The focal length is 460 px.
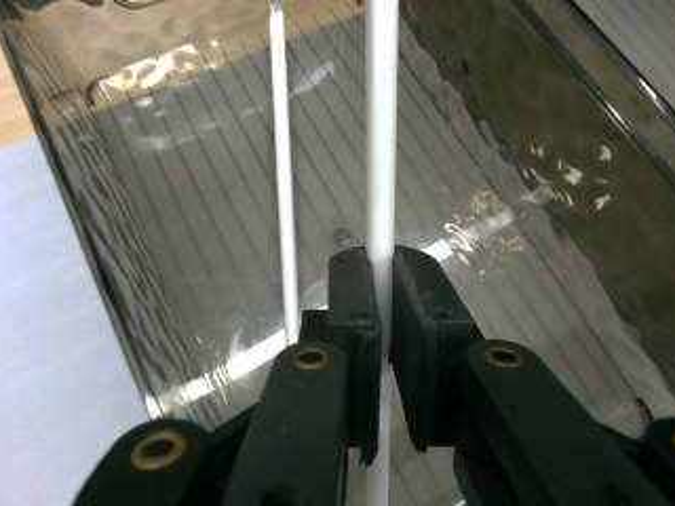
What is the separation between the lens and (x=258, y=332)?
182mm

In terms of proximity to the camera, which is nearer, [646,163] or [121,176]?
[646,163]

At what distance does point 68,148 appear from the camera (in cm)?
13.9

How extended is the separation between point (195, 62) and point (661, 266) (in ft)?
0.709

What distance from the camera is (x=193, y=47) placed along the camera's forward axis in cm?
22.8

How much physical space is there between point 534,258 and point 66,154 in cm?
18.0

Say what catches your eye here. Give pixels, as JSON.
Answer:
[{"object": "white chopstick", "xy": [380, 135]}]

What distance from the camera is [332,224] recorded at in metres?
0.199

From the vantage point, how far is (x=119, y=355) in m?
0.179

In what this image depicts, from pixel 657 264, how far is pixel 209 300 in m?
0.162

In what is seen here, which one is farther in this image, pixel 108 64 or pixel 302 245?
pixel 108 64

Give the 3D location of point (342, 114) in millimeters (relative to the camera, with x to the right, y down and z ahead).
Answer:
(3, -66, 218)

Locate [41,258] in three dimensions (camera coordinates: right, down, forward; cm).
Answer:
(-12.4, 0.2, 19.1)

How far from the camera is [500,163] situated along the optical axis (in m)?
0.205

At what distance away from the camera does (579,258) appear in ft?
0.603

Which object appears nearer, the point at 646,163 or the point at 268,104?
the point at 646,163

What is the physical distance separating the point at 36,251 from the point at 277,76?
0.131 metres

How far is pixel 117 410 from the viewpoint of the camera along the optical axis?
0.172 meters
